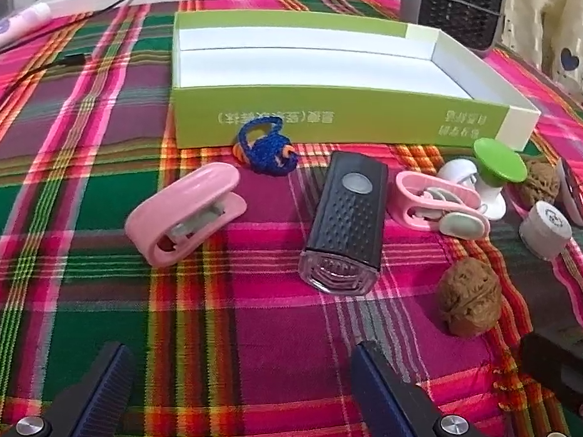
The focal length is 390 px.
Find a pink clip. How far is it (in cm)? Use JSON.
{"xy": [183, 214], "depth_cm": 13.4}
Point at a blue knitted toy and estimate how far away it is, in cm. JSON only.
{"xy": [270, 154], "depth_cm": 17.1}
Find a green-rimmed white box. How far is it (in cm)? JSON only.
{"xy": [228, 75], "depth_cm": 24.9}
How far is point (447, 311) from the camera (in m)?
0.12
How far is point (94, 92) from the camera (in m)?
0.24
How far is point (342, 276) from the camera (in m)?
0.13
